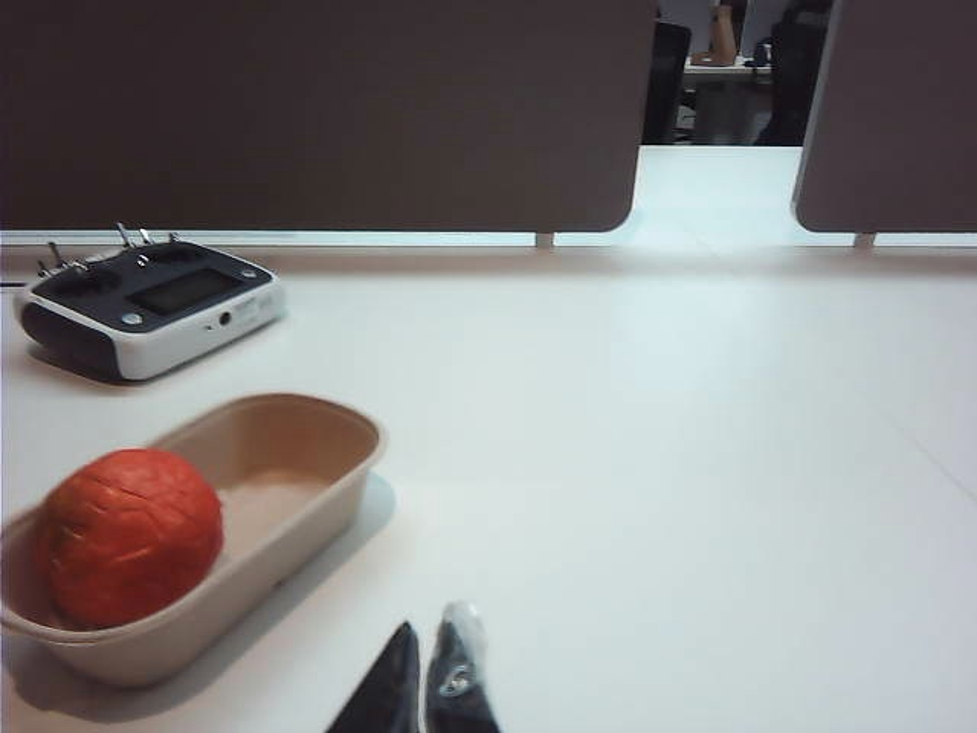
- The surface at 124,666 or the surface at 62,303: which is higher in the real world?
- The surface at 62,303
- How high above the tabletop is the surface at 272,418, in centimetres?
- About 3.5cm
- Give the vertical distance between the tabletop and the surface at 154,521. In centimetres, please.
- About 6.2cm
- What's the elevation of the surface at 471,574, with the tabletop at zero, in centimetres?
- About 0.0cm
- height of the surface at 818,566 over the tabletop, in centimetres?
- About 0.0cm
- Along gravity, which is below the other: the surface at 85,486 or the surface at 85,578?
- The surface at 85,578
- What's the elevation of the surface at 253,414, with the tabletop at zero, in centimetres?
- About 3.9cm
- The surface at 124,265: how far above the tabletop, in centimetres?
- About 5.7cm
